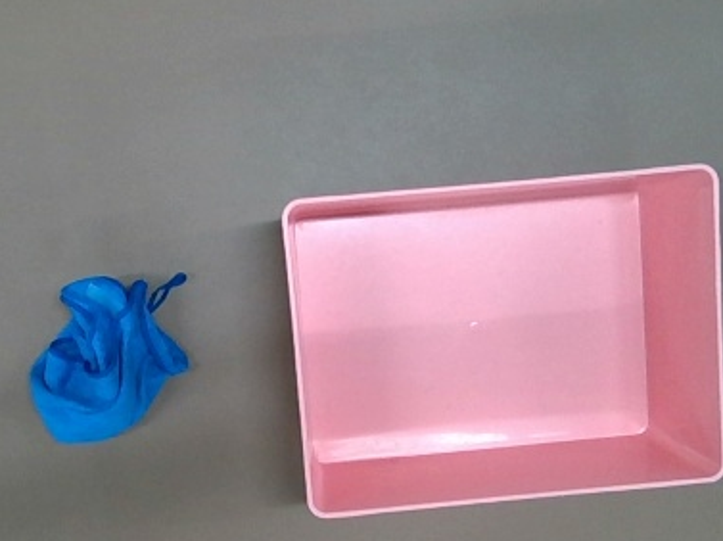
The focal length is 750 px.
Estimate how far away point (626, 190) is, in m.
0.622
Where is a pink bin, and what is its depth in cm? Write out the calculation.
Pixel: (513, 340)
Endpoints: (297, 360), (719, 323)
Apparent size = sqrt((719 - 297)**2 + (360 - 323)**2) = 424 px
True size ~ 33.0 cm
Distance from the camera = focal length * true size / apparent size = 750 * 33.0 / 424 = 58.4 cm
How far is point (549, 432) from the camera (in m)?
0.649
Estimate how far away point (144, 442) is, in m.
0.654
